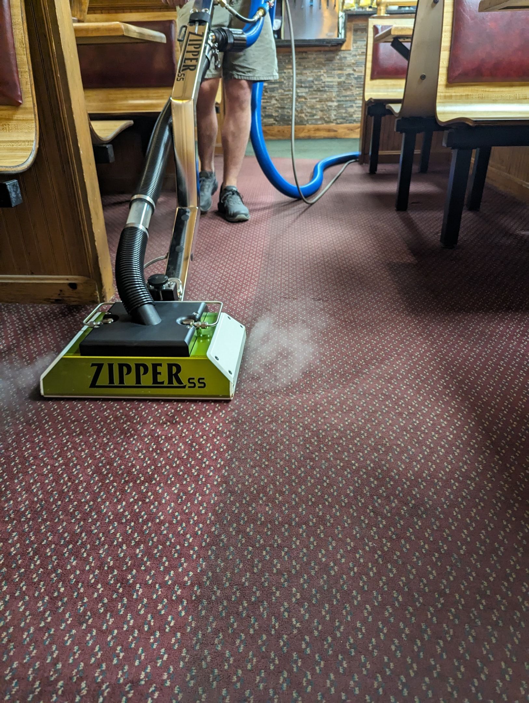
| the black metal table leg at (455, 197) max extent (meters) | 0.36 |
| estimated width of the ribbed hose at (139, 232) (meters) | 0.05 |
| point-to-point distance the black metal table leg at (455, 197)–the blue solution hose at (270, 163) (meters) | 0.88 |
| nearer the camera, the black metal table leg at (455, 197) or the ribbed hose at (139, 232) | ribbed hose |
